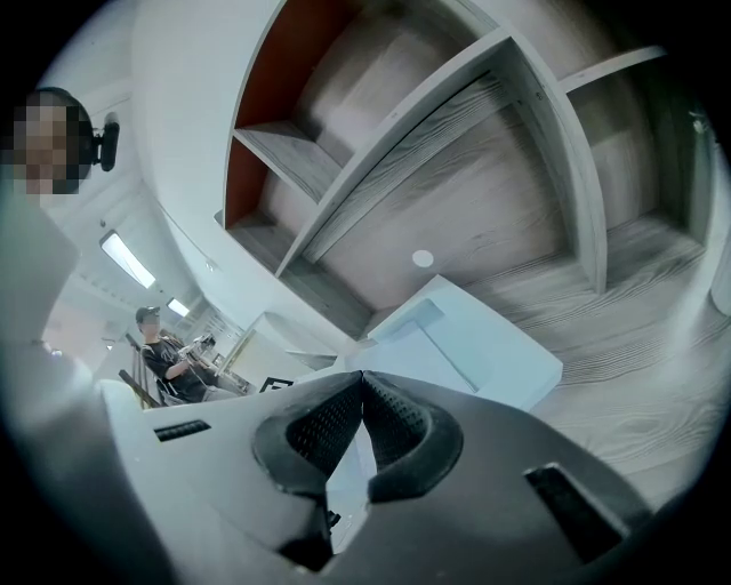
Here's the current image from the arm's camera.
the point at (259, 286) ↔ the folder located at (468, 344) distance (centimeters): 112.0
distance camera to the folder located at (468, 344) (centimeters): 24.6
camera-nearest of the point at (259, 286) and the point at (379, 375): point at (379, 375)
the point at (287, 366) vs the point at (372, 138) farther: point at (287, 366)
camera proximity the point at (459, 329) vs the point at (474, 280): point at (459, 329)
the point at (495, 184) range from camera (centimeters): 21.9
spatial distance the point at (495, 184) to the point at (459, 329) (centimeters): 25.3
